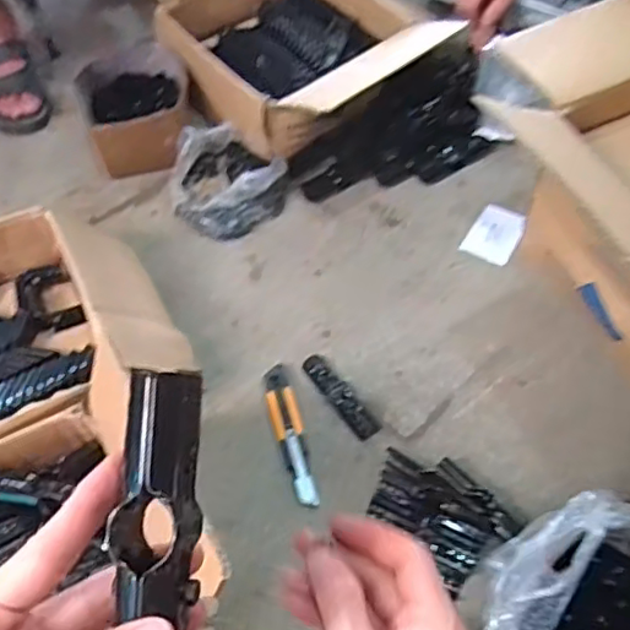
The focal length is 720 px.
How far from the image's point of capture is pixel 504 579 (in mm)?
683

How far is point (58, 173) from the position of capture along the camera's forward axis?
1195 millimetres

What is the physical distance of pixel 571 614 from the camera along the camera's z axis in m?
0.682

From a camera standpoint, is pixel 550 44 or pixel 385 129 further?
pixel 385 129

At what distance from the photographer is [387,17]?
1238 millimetres

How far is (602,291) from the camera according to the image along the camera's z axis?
828 mm

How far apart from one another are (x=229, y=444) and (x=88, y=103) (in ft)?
2.087

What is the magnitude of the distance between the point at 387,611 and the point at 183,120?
0.903 m

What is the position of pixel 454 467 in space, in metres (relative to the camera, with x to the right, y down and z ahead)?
(0.157, 0.172, 0.807)

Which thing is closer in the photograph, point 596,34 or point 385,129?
point 596,34

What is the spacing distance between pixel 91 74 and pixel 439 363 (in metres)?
0.750

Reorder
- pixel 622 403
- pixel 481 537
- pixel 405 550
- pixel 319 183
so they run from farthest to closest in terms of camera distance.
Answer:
1. pixel 319 183
2. pixel 622 403
3. pixel 481 537
4. pixel 405 550

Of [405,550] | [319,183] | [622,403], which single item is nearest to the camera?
[405,550]

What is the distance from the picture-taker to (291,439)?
0.867 m

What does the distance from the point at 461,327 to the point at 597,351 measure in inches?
6.85

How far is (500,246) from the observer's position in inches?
40.24

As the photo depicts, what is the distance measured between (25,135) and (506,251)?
785mm

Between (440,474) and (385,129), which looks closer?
(440,474)

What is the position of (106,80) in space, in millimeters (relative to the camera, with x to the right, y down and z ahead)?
(-342, -384, 1210)

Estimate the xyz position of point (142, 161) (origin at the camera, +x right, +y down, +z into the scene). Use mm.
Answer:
(-264, -236, 1127)

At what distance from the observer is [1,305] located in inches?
37.76

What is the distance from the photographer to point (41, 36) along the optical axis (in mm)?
1316

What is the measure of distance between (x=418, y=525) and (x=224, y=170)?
627 millimetres
